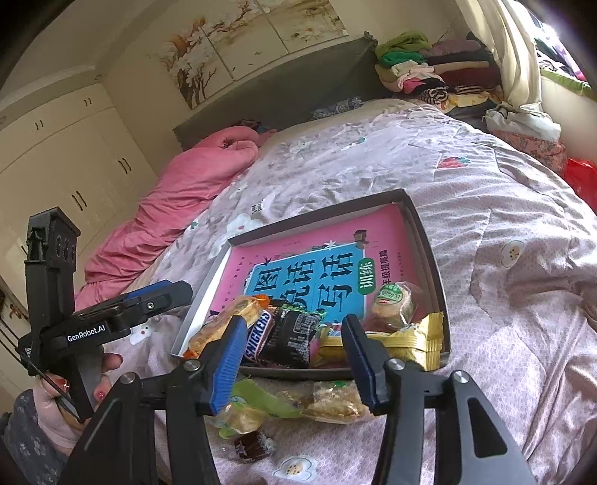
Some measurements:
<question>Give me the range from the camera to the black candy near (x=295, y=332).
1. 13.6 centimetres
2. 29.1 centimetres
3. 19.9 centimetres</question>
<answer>3</answer>
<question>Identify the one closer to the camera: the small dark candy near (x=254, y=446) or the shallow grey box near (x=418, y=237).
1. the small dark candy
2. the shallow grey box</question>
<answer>1</answer>
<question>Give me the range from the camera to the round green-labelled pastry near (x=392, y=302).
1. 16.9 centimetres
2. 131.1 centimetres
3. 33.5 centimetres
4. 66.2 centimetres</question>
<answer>1</answer>
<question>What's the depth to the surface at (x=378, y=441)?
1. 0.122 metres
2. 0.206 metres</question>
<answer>1</answer>
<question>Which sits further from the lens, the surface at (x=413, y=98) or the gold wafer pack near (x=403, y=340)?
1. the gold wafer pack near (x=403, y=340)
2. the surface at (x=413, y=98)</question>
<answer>2</answer>
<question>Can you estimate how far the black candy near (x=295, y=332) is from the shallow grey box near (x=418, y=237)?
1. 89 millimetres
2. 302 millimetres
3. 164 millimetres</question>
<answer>3</answer>
